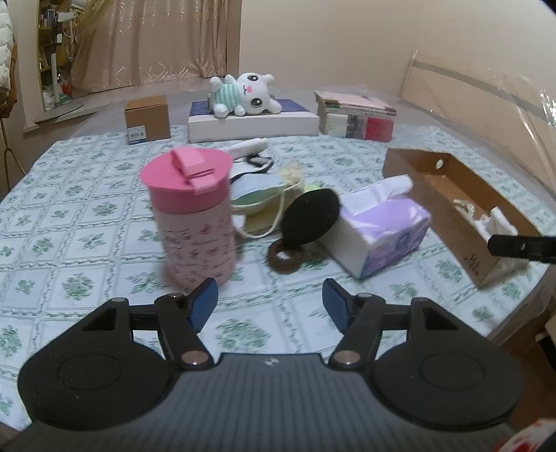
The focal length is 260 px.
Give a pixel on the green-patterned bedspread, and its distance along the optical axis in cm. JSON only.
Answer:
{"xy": [87, 216], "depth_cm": 36.0}

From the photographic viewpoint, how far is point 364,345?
6.5 cm

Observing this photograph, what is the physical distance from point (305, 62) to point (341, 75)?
0.27 metres

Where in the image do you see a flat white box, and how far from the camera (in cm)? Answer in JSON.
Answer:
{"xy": [254, 123], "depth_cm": 63.5}

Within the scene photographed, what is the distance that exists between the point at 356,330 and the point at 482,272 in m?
0.33

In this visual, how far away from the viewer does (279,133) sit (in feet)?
2.18

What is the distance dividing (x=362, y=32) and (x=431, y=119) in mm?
725

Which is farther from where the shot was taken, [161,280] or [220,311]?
[161,280]

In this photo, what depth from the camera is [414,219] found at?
0.970ft

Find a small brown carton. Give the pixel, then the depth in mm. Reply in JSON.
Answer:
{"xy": [148, 120], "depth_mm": 600}

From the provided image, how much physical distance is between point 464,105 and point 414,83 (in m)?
0.48

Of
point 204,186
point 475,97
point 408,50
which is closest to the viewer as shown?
point 204,186

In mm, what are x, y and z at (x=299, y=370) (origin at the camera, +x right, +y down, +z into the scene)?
(7, 37, 55)

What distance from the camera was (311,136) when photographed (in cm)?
68.4

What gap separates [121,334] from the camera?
0.07 m

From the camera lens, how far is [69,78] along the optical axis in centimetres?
141.8

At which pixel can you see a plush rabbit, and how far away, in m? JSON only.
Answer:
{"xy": [243, 94], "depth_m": 0.604}

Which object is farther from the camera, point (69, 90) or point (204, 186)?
point (69, 90)

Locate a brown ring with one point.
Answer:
(283, 257)

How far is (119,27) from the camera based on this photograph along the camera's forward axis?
1.38 m

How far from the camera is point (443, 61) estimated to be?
3.855ft

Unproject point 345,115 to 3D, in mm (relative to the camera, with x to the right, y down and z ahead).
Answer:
(213, -302, 688)

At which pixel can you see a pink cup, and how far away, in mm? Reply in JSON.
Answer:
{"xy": [195, 216], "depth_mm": 225}
